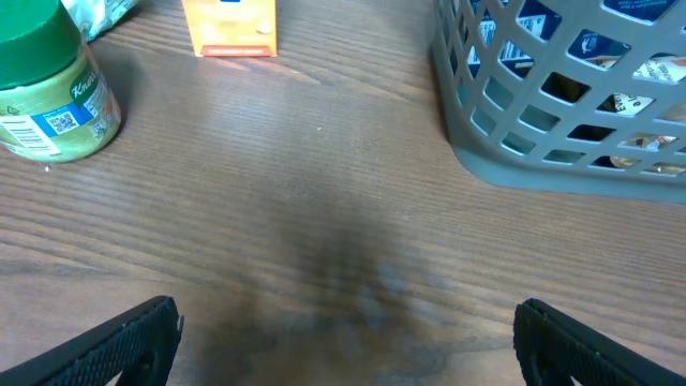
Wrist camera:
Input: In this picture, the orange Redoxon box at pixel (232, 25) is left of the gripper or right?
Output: left
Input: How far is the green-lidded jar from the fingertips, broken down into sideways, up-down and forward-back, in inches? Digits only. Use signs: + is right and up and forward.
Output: -6.2, 1.0, 4.7
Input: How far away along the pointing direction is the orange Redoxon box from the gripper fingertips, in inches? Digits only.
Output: 9.0
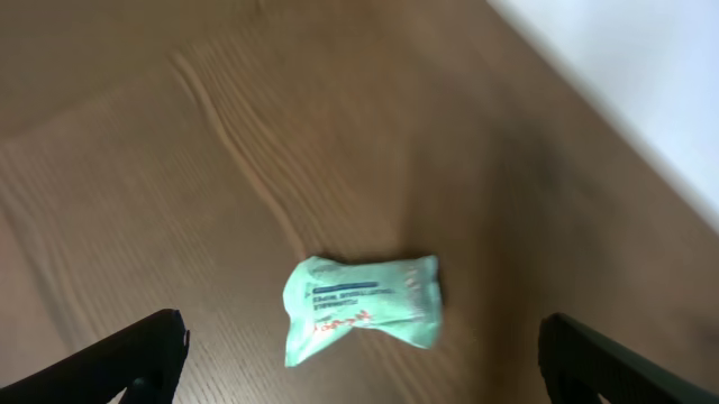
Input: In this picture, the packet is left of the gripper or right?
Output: right
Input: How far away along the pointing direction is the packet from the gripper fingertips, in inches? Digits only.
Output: 5.5
